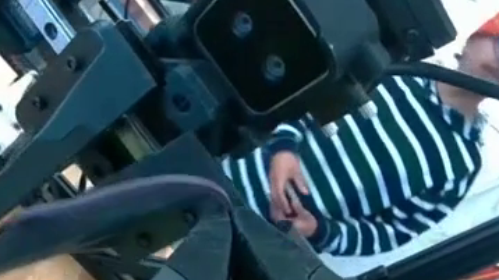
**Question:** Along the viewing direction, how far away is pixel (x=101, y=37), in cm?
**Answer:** 13.8 cm

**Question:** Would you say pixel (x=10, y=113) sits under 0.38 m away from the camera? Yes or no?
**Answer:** no

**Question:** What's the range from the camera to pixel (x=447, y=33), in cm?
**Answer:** 19.7 cm

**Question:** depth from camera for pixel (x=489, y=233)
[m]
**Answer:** 0.525 m

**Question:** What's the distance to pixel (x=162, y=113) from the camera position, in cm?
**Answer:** 16.0 cm

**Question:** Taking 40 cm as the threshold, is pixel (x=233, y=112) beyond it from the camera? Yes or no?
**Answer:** no

